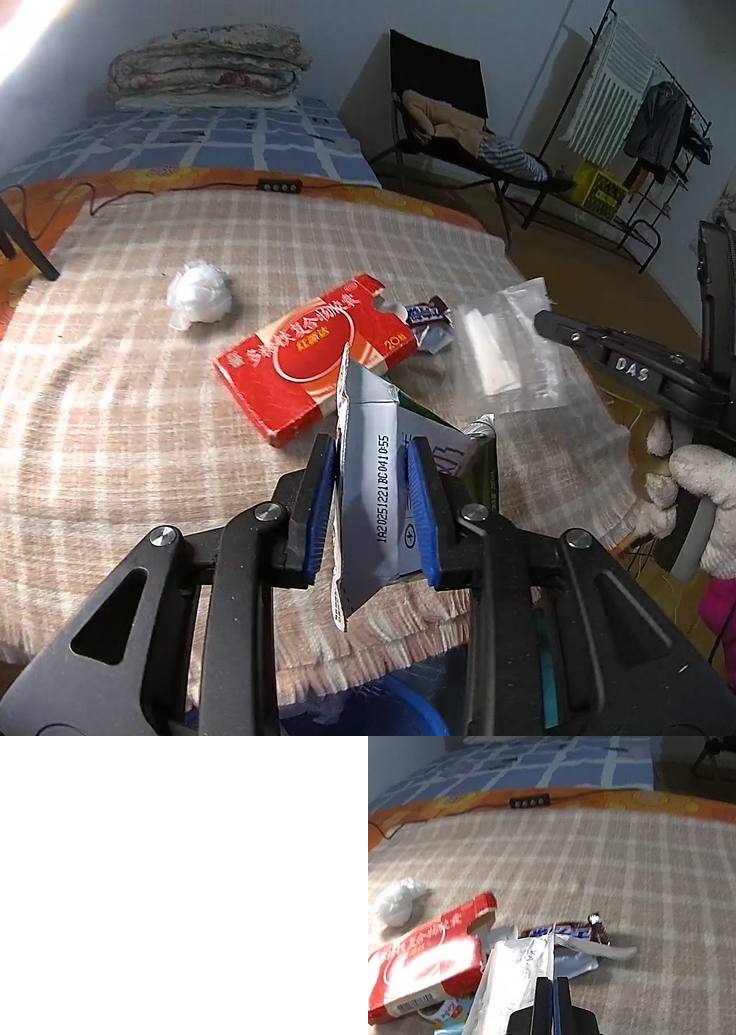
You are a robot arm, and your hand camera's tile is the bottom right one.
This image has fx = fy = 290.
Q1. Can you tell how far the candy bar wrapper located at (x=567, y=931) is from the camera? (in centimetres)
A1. That's 23.4 cm.

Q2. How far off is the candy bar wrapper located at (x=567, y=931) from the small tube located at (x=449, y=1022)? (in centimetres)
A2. That's roughly 11.9 cm.

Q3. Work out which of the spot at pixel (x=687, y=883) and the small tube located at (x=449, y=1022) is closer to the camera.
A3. I'd say the small tube located at (x=449, y=1022).

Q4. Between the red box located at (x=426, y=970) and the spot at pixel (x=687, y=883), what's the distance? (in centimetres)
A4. Around 26.6 cm, point to point.

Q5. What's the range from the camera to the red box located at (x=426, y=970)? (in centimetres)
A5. Close to 20.1 cm.

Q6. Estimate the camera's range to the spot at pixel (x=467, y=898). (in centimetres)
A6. That's 31.5 cm.

